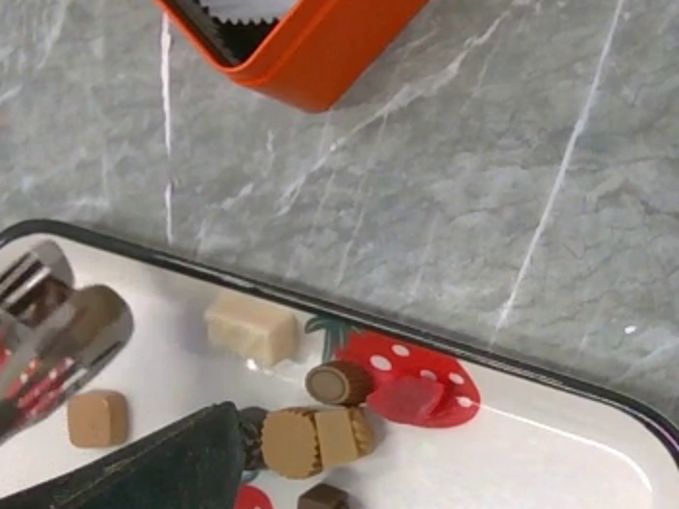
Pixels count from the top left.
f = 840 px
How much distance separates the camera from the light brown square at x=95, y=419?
409 millimeters
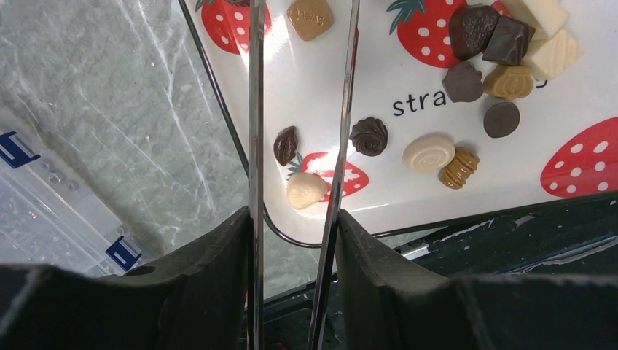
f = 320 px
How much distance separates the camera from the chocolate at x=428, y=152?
237 millimeters
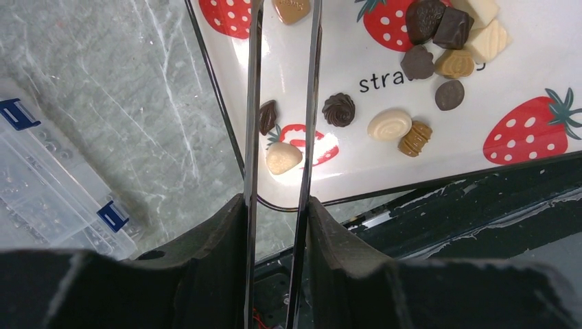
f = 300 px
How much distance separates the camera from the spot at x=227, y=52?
252 millimeters
